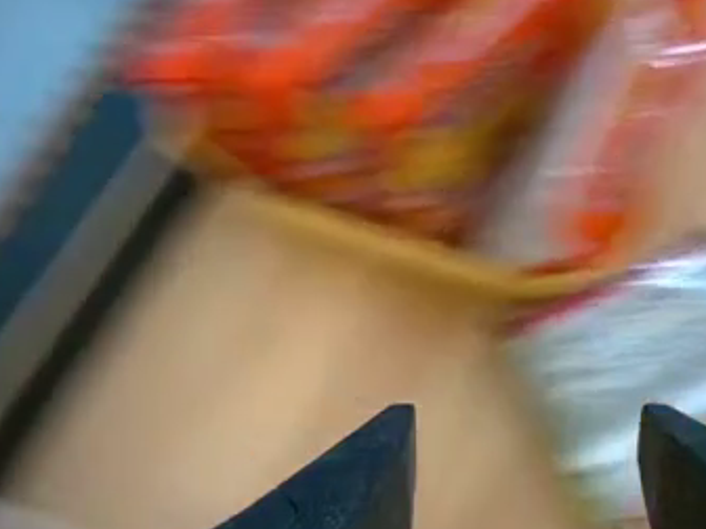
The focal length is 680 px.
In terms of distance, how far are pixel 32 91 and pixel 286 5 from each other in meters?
1.308

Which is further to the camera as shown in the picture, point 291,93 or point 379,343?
point 379,343

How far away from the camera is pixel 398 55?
25.7cm

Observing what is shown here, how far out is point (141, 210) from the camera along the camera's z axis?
36.2 centimetres

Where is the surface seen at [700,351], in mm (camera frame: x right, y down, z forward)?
(151, 37, 274)

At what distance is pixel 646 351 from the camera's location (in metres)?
0.277

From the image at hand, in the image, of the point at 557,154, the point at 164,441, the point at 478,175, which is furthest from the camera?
the point at 164,441

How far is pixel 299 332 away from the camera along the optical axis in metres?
0.331

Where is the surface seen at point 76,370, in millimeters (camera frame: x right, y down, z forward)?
(-124, 49, 331)

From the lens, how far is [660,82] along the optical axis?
0.774ft

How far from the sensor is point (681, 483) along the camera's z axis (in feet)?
0.266

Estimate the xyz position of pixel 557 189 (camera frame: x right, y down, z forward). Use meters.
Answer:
(0.071, -0.026, 0.230)

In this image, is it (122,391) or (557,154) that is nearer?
(557,154)

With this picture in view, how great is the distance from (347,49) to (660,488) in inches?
8.05

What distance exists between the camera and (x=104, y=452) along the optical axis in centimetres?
31.5

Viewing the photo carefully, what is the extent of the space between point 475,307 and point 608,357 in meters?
0.073

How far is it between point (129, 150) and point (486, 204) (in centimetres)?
19.5

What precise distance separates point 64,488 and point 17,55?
4.448 feet

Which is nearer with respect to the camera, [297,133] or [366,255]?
[297,133]

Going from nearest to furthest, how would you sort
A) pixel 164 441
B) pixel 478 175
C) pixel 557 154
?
pixel 557 154, pixel 478 175, pixel 164 441

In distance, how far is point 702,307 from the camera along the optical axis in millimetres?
282

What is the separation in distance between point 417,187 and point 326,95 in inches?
1.98

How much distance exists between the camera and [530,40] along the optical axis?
259 millimetres
